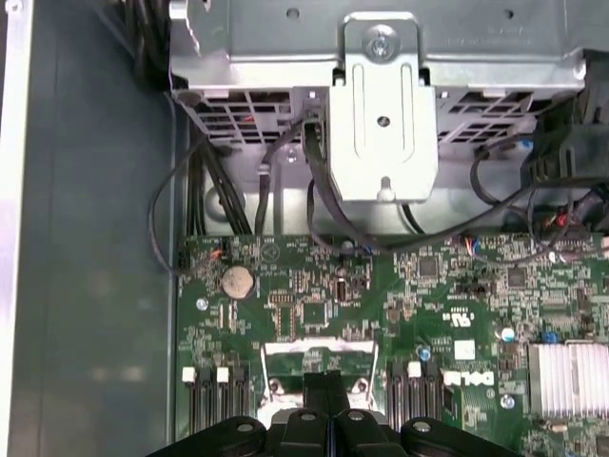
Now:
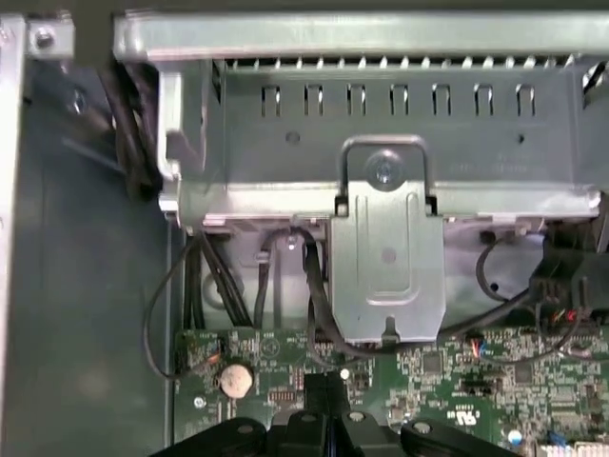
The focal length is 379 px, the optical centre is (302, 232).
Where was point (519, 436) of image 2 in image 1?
[512, 334]
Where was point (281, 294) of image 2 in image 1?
[281, 207]
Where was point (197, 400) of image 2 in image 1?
[199, 301]
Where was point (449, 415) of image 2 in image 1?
[444, 317]
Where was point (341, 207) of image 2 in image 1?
[338, 79]
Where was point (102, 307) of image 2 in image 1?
[111, 170]
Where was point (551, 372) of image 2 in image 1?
[543, 277]
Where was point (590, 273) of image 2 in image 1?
[577, 143]
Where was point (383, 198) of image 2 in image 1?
[378, 70]
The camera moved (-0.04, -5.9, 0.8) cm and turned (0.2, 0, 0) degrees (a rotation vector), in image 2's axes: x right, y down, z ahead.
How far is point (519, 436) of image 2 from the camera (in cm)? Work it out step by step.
Same point in image 1: (512, 334)
Lens distortion: small
Corrected for the turn = (512, 334) rotated by (-0.2, 0, 0) degrees = (512, 335)
Disparity in y = 335 - 436 = -101 px
Pixels from centre = 335 - 232 = 103 px
Depth = (focal length · move down - pixels from centre · move ahead) / disparity = (379 · (-5.9) - 103 · 0.8) / (-101) = (-2236.1 - 82.4) / (-101) = -2318.5 / (-101) = 23.0 cm
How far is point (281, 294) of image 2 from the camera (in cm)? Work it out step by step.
Same point in image 1: (281, 207)
Lens distortion: small
Corrected for the turn = (281, 207) rotated by (-0.2, 0, 0) degrees = (281, 208)
Disparity in y = 208 - 294 = -86 px
Pixels from centre = 208 - 232 = -24 px
Depth = (focal length · move down - pixels from centre · move ahead) / disparity = (379 · (-5.9) - (-24) · 0.8) / (-86) = (-2236.1 - (-19.2)) / (-86) = -2216.9 / (-86) = 25.8 cm
